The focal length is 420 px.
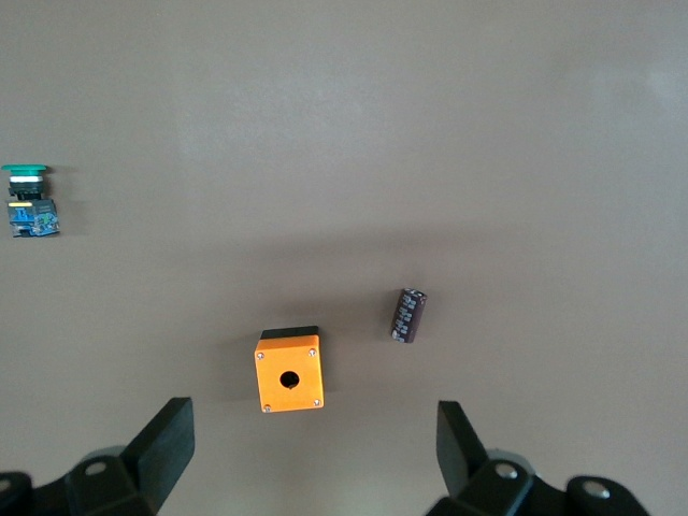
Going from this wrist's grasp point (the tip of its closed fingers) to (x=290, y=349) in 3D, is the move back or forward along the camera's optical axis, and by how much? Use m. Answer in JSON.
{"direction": "forward", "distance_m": 0.303}

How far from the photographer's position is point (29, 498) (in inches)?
3.97

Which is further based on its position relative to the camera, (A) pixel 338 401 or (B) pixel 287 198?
(A) pixel 338 401

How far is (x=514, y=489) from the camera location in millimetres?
98

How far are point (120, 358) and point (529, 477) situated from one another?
0.538 metres

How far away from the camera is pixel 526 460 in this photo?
23.20 inches

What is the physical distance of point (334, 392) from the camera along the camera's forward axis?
54.8 cm

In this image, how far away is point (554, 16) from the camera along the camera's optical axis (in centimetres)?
46.0

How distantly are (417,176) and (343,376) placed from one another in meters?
0.271

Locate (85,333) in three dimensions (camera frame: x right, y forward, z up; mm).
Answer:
(-324, 512, -92)

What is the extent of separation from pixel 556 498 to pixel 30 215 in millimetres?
531

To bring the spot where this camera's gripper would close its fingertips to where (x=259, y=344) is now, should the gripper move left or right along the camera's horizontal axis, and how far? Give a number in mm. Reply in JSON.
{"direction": "left", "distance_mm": 90}

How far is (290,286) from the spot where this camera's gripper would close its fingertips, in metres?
0.355

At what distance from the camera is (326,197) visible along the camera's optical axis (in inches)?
19.31

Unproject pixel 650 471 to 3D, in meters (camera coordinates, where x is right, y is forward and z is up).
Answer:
(0.446, 0.605, -0.311)

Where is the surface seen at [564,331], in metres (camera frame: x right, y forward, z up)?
(0.289, 0.547, -0.095)

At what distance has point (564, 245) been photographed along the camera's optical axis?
20.46 inches

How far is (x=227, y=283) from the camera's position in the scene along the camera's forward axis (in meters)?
0.507

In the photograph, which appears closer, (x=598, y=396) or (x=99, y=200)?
(x=99, y=200)

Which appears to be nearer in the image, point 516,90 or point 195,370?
point 516,90

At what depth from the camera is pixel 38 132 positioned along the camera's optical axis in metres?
0.457

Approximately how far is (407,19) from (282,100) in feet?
0.536

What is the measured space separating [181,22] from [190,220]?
0.702 feet

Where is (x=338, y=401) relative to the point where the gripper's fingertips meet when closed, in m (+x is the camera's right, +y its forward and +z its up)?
(-0.001, 0.388, -0.129)
